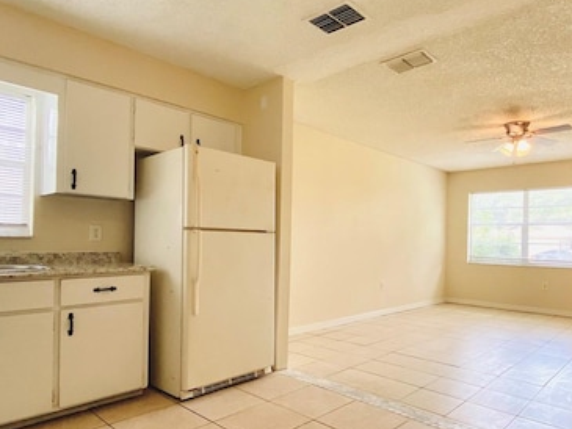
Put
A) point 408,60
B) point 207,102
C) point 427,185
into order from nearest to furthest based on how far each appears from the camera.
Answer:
1. point 408,60
2. point 207,102
3. point 427,185

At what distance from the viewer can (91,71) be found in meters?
3.22

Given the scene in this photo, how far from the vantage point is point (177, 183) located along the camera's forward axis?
3.06 m

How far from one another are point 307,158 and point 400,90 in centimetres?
159

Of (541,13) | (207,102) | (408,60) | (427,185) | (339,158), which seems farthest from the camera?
(427,185)

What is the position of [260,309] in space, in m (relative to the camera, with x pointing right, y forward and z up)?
(-0.18, 3.35, -0.78)

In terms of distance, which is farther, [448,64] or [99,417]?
[448,64]

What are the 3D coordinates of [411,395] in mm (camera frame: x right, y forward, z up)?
(927, 2812, -1326)

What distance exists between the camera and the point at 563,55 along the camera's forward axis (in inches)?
114

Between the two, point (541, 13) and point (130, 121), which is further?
point (130, 121)

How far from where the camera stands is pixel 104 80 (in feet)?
10.7

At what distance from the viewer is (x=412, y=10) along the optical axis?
251 centimetres

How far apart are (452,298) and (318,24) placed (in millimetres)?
6046

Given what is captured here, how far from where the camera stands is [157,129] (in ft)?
11.4

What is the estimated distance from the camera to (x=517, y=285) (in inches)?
249

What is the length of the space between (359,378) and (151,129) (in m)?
2.61

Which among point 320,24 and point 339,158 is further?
point 339,158

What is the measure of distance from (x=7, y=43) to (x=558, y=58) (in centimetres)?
380

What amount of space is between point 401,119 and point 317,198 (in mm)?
1386

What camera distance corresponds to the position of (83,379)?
2712 mm

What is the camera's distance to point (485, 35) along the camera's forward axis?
107 inches

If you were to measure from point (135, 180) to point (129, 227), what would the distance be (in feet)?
1.25

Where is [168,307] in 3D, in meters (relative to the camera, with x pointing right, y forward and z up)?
(-0.82, 3.07, -0.69)
